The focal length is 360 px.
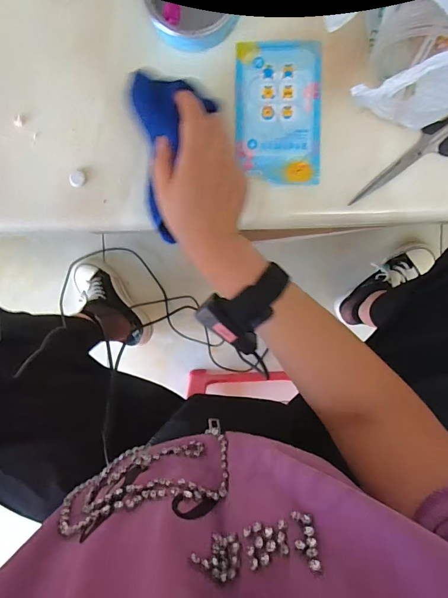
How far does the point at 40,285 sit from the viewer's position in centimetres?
93.3

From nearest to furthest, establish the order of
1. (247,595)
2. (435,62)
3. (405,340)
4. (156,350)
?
(247,595) < (435,62) < (405,340) < (156,350)

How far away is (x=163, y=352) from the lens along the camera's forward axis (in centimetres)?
86.8

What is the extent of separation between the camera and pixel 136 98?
0.343 metres

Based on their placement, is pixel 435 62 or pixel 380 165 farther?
pixel 380 165

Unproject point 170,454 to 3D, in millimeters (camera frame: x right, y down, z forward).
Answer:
(-43, 126, 293)

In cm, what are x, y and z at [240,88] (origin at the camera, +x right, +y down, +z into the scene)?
(1.7, -22.2, 38.1)

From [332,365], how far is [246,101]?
283 mm

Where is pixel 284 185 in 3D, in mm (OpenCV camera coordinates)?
(65, -122, 389)

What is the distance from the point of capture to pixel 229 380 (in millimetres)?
803

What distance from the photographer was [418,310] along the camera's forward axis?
497 mm

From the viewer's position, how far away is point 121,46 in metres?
0.383

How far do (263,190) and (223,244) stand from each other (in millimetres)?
103

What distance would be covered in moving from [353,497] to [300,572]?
0.156 ft

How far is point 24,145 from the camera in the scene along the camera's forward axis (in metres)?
0.398

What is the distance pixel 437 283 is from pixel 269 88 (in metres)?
0.323

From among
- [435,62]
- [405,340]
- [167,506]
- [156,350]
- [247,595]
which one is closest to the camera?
[247,595]

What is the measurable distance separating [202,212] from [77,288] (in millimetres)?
576

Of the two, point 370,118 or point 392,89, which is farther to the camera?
point 370,118

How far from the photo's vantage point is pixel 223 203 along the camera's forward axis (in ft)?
1.069

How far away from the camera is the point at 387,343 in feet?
1.750

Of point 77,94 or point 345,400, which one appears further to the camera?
point 77,94
